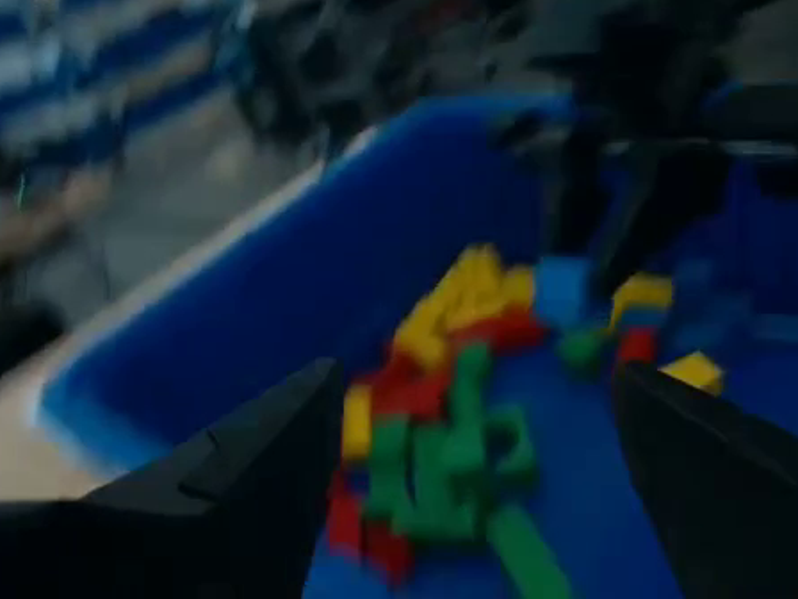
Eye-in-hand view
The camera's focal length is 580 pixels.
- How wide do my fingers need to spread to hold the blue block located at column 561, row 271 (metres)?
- 0.025 m
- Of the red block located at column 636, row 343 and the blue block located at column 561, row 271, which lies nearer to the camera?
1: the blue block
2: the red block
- 1
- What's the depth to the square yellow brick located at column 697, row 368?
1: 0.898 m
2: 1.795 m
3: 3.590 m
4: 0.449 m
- 4
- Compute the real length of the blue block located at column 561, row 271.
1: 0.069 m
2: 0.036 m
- 2
